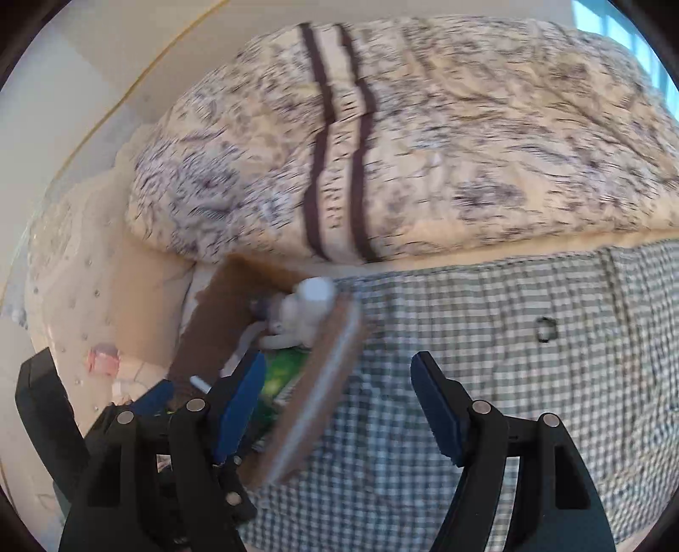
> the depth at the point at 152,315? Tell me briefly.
Seen from the camera, the point at 152,315 lies at a depth of 22.2in.
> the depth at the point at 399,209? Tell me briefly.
Seen from the camera, the point at 399,209 lies at a depth of 14.9in.
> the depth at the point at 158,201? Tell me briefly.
Seen from the camera, the point at 158,201 lies at a depth of 19.3in.
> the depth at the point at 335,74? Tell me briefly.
Seen from the camera, the point at 335,74 lies at a depth of 17.0in.
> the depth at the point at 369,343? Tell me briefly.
Seen from the camera, the point at 369,343 lies at a depth of 14.9in.
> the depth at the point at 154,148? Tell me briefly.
Seen from the camera, the point at 154,148 lies at a depth of 19.0in.
